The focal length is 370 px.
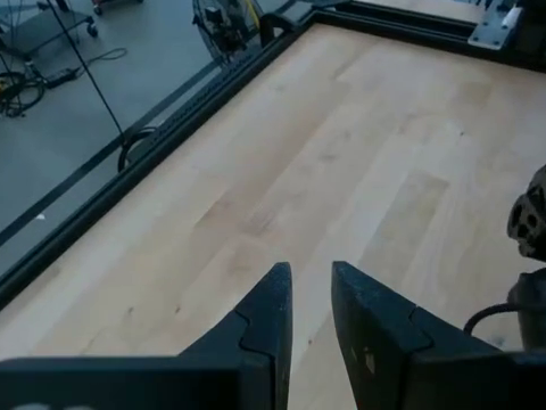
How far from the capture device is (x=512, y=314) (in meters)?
0.34

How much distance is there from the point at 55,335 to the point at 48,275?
0.252 ft

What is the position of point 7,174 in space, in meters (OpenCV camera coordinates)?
(-1.289, -0.146, 1.778)

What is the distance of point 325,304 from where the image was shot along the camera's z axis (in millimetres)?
365

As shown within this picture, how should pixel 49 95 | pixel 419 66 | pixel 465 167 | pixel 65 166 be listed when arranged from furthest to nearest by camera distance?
pixel 49 95 > pixel 65 166 > pixel 419 66 > pixel 465 167

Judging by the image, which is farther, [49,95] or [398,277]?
[49,95]

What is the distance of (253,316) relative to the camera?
0.236 ft

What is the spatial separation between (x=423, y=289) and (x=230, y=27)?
1.68 metres

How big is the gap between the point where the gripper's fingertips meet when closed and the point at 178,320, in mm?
295

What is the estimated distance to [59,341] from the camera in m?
0.36

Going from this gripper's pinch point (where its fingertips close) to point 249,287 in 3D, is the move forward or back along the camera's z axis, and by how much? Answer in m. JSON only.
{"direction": "forward", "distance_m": 0.274}

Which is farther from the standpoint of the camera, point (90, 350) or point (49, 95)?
point (49, 95)

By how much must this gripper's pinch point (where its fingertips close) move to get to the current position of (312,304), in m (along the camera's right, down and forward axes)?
(0.028, 0.079, 0.257)

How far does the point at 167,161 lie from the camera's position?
513mm

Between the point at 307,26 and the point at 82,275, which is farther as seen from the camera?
the point at 307,26

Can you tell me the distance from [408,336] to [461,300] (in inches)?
13.41

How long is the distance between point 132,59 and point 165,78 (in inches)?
13.56

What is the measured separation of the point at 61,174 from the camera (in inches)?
68.71

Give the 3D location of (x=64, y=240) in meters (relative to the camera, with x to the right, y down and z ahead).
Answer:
(-0.244, 0.042, 0.428)

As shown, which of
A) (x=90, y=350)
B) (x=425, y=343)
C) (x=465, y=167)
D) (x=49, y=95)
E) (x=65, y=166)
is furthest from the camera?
(x=49, y=95)

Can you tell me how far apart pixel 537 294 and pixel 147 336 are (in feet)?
1.08

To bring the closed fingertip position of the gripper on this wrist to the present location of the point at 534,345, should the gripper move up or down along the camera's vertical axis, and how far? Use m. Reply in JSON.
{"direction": "down", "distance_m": 0.068}

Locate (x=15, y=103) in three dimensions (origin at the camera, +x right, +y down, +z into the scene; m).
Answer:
(-1.497, -0.591, 2.131)

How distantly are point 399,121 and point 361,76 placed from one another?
12.1 centimetres

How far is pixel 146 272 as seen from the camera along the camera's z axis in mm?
405

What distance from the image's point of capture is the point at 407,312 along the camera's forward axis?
7.2cm

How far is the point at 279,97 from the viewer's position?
581 millimetres
